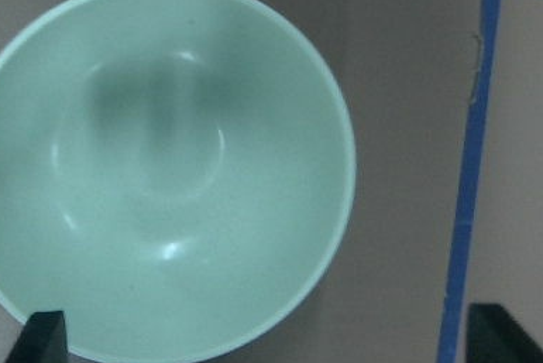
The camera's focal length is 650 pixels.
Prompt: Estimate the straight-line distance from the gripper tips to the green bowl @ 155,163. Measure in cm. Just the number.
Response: 13.7

